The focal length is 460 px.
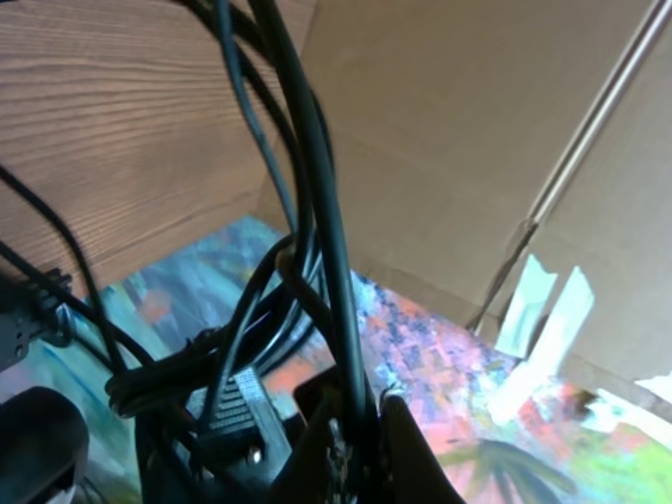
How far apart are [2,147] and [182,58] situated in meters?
0.199

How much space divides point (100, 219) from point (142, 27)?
194 mm

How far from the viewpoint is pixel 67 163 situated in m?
0.418

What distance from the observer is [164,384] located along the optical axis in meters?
0.193

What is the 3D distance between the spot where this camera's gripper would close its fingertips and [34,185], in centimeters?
40.8

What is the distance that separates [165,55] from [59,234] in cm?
20.1

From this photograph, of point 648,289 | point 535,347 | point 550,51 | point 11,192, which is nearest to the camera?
point 11,192

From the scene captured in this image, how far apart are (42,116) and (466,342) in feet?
2.248

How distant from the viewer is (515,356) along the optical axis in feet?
2.483

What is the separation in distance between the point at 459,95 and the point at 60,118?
19.61 inches

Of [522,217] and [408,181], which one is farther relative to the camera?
[408,181]

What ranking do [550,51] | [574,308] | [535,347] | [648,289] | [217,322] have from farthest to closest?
1. [217,322]
2. [535,347]
3. [574,308]
4. [648,289]
5. [550,51]

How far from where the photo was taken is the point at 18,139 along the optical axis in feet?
1.205

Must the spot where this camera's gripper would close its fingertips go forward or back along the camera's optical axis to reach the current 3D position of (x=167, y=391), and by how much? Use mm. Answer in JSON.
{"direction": "forward", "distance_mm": 99}

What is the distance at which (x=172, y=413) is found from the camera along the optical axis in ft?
0.664

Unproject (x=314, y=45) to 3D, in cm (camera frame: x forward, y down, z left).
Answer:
(70.7, -31.9, 3.2)

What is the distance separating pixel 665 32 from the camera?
533mm

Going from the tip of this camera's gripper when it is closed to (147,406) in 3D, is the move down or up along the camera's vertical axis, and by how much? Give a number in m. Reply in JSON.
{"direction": "down", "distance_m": 0.030}

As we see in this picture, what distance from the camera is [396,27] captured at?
65.2 centimetres

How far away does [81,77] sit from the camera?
15.36 inches

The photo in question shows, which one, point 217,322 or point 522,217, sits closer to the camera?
point 522,217

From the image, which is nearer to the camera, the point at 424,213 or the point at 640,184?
the point at 640,184

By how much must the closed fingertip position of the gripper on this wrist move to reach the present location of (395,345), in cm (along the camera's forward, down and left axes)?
(77.0, 14.4, -10.8)

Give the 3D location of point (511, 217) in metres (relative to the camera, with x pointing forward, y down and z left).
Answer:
(0.684, -0.053, -0.272)

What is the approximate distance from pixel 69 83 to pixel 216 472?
333mm

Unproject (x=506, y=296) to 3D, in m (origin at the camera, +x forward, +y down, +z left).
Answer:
(0.729, 0.073, -0.280)

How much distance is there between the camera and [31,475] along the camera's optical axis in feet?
0.961
